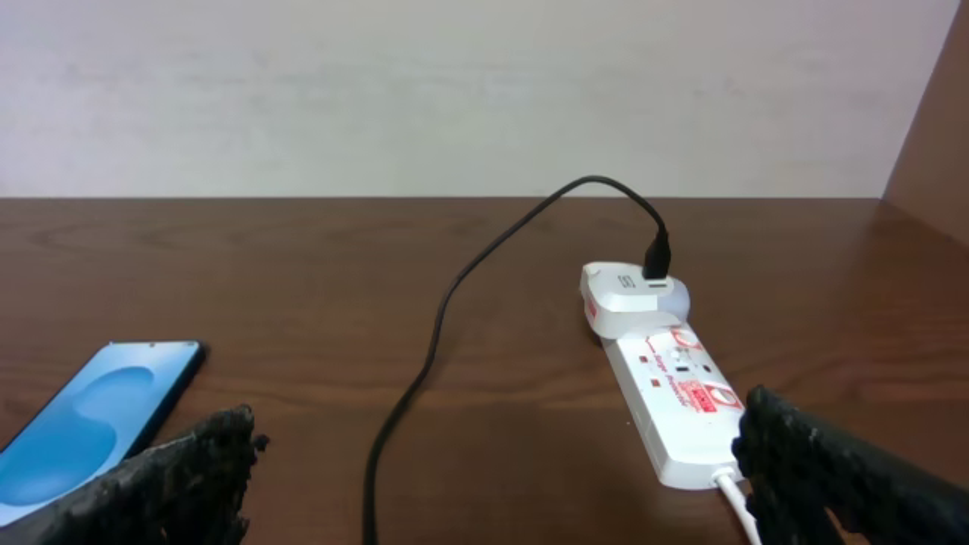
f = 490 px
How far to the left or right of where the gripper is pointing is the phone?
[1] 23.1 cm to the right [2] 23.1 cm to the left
2

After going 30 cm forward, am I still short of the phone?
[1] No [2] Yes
1

